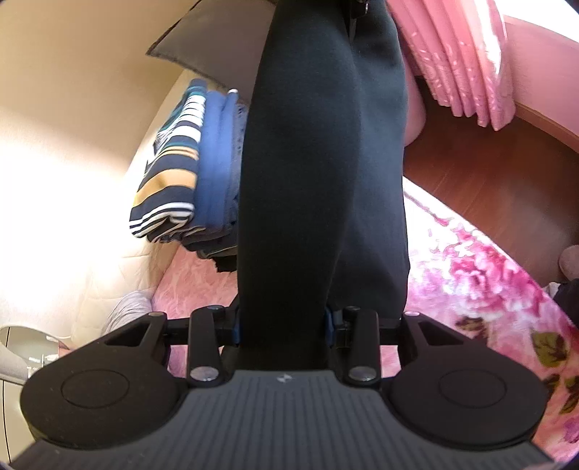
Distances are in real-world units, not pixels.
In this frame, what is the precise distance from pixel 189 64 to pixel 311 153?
758 millimetres

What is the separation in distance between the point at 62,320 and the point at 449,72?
2.000 m

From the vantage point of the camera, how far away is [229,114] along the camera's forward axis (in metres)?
0.548

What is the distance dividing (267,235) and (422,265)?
1.199 ft

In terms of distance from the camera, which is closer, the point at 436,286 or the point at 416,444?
the point at 416,444

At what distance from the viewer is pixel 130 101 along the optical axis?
745 millimetres

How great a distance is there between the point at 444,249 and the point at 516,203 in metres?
0.595

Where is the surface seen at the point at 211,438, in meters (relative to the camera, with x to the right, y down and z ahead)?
(-0.014, 0.040, 0.041)

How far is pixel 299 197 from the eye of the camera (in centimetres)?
9.3

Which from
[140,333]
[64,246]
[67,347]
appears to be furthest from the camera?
[67,347]

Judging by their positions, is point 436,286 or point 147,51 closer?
point 436,286

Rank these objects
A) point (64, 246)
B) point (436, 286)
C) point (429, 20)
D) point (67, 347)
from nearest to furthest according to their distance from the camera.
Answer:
point (436, 286), point (429, 20), point (64, 246), point (67, 347)

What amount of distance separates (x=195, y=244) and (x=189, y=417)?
59.4 centimetres

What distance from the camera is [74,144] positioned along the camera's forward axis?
28.03 inches

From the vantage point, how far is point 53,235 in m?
0.817

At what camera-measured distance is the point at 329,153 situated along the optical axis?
0.089 metres

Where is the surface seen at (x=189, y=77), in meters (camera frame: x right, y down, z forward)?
(-0.293, -0.472, 0.704)

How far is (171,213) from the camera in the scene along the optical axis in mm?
435

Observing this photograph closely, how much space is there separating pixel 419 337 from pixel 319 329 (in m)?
0.043

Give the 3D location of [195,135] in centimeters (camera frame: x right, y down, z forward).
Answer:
(-16.8, -18.1, 47.3)

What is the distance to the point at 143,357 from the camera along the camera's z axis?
0.062 metres

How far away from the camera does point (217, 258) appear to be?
2.168 feet

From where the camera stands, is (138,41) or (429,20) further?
(138,41)
